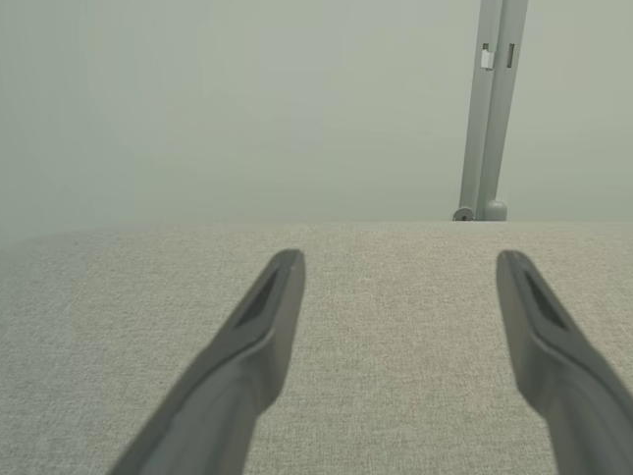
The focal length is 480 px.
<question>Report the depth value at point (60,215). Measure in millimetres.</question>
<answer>837 millimetres.</answer>
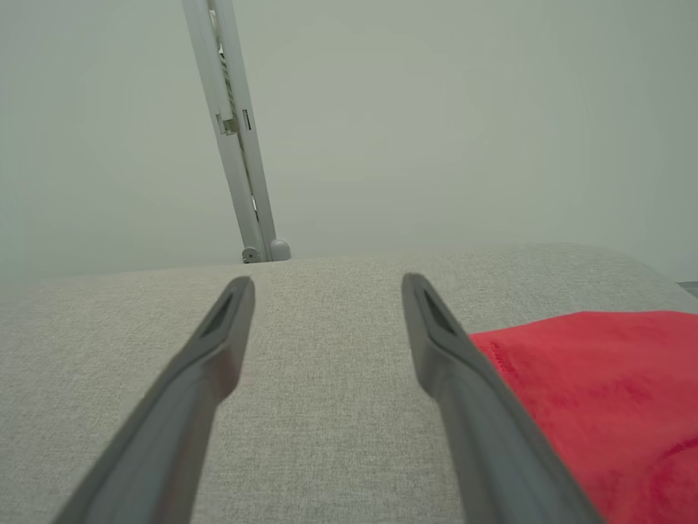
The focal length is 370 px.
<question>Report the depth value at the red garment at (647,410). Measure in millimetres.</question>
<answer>162 millimetres.</answer>
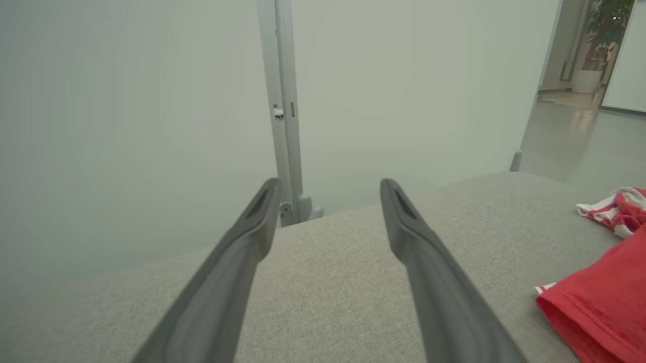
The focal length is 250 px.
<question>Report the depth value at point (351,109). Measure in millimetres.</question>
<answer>659 millimetres.</answer>
